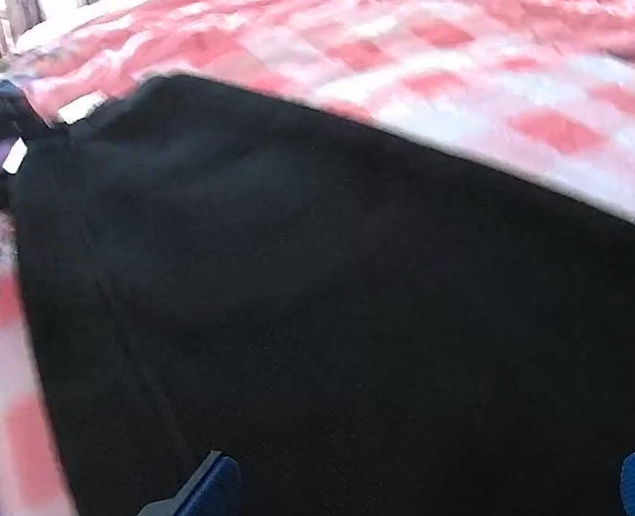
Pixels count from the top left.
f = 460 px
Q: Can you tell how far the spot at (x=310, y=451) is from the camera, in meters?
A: 0.136m
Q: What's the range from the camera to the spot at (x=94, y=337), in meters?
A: 0.185m
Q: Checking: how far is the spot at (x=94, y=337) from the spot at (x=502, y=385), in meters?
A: 0.167m
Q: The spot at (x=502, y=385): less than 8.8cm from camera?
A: No
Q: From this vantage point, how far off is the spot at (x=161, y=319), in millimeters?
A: 186mm
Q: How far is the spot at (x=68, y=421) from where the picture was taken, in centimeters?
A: 15.6cm
